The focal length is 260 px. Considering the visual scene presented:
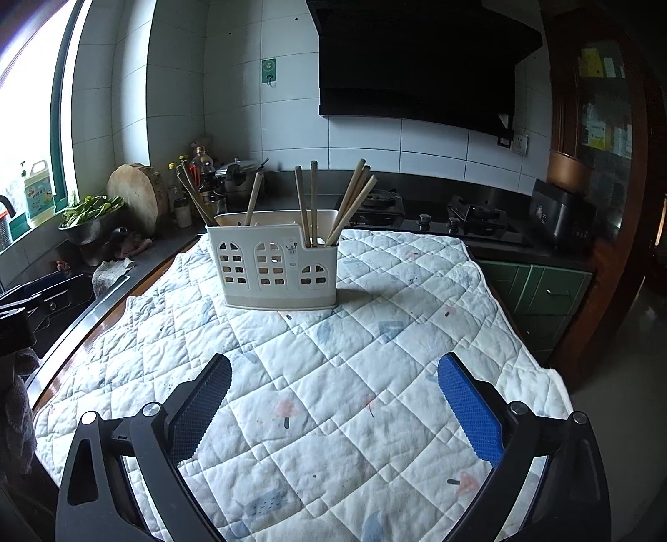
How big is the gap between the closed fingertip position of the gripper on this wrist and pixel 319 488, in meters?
0.158

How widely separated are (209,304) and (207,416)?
37.0 centimetres

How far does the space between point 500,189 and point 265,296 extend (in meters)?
1.232

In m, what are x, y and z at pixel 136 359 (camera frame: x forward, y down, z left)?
(0.294, 0.114, 0.296)

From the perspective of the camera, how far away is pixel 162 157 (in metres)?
0.803

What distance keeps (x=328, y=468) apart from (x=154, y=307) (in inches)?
16.10

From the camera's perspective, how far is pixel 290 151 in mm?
1097

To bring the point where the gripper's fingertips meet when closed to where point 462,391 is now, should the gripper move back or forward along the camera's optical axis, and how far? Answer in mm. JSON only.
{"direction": "back", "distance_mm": 45}

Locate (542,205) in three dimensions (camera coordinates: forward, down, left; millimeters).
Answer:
(745, -319, -854)

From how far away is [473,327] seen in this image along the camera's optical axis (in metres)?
0.358

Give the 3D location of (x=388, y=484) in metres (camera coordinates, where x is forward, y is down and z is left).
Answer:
(0.179, 0.185, -0.052)

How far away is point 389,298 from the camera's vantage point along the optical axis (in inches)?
17.07

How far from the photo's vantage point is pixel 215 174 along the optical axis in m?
0.930

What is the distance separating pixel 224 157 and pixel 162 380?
120.7cm

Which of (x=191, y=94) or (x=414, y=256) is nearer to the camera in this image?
(x=414, y=256)

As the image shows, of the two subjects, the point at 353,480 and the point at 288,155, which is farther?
the point at 288,155

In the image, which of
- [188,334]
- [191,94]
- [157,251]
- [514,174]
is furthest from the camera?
[514,174]

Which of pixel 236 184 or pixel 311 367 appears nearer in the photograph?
pixel 311 367

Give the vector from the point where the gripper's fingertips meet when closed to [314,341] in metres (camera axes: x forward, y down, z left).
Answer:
(0.219, 0.043, 0.025)

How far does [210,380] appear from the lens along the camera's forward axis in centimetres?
9.0

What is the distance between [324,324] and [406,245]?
0.345 metres

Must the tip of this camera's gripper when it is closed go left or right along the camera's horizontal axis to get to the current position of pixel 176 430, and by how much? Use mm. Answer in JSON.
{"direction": "left", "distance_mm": 50}

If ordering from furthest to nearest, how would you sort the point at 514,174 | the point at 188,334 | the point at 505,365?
the point at 514,174 > the point at 188,334 > the point at 505,365

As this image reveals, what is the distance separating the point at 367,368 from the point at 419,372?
6.7 centimetres

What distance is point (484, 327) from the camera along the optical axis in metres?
0.358

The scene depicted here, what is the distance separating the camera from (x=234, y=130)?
3.443ft

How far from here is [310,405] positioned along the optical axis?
26.1cm
